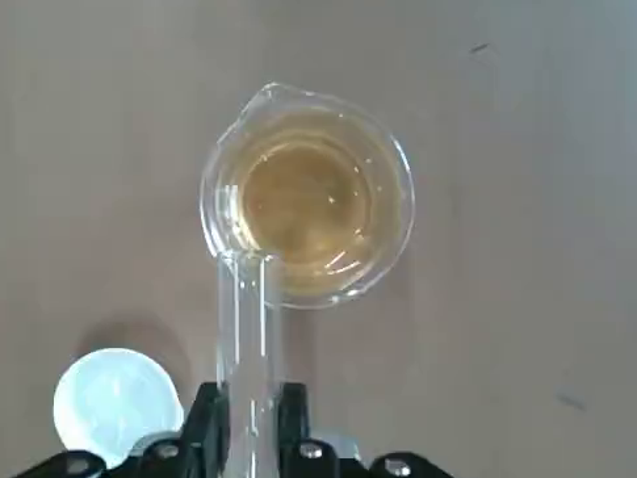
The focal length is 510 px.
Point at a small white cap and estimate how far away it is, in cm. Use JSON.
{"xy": [114, 394], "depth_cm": 27.0}
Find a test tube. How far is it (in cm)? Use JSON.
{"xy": [248, 322], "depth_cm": 14.5}
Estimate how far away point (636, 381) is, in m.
0.290
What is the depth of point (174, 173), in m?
0.282
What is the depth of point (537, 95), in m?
0.279
